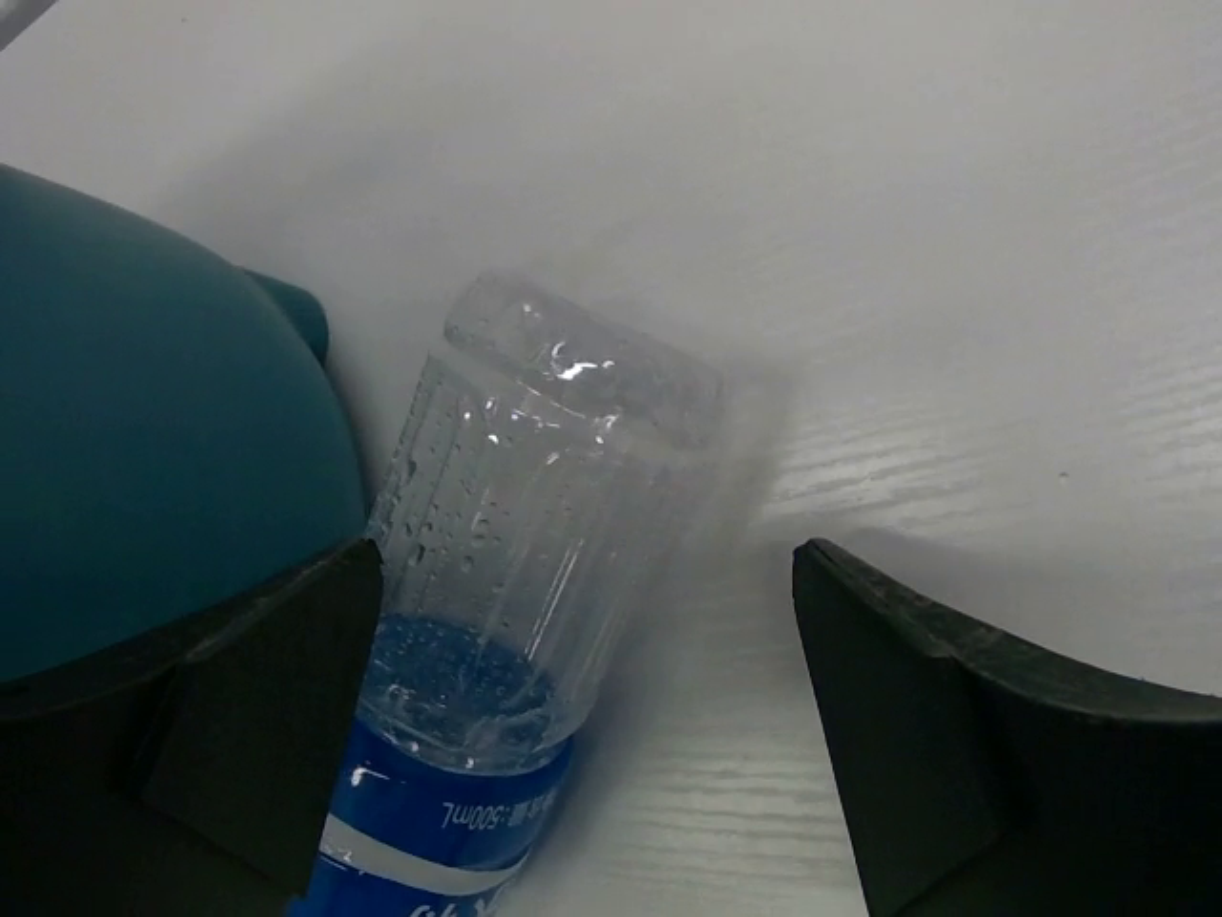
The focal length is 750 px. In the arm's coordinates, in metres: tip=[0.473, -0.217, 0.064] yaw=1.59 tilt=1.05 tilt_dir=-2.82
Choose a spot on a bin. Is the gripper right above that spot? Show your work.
Bin: pixel (153, 421)
Where the gripper would land: (664, 546)
Gap right in the image ≈ -0.090 m
Gap up in the image ≈ 0.029 m
Image right, in the arm's axes = (cos(yaw), sin(yaw)) = (cos(1.59), sin(1.59)) = (-0.019, 1.000)
Image up, in the arm's axes = (-sin(yaw), cos(yaw)) = (-1.000, -0.019)
Move = gap right × image right + gap up × image up = -0.090 × (-0.019, 1.000) + 0.029 × (-1.000, -0.019) = (-0.027, -0.091) m
New position = tip + move = (0.473, -0.217) + (-0.027, -0.091) = (0.446, -0.308) m
Distance to move = √((-0.027)² + (-0.091)²) = 0.095 m
Lined up (within 0.02 m)? 0.095 ≥ 0.02, so no
